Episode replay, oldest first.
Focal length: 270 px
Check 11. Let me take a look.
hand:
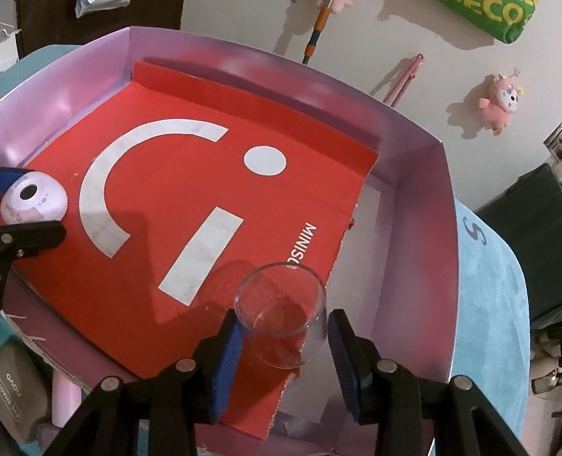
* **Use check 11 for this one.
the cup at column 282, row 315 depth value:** 13.7 cm
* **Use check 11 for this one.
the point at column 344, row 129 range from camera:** 20.1 cm
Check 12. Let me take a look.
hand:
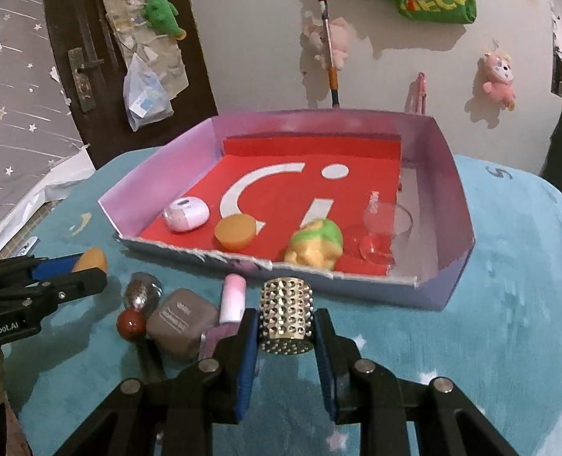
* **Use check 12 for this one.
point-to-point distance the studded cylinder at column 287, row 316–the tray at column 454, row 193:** 14.7 cm
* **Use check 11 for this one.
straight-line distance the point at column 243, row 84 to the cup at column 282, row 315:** 18.5 cm
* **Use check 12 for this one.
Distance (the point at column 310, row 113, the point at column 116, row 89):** 88.5 cm
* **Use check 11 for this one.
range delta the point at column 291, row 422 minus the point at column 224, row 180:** -7.1 cm
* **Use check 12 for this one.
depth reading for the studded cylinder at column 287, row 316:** 10.6 cm
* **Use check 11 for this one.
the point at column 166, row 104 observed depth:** 21.0 cm
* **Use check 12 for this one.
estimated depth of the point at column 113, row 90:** 74.7 cm
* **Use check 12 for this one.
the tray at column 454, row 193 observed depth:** 15.8 cm
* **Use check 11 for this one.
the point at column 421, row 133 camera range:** 17.6 cm
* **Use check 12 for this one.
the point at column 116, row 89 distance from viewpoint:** 75.6 cm
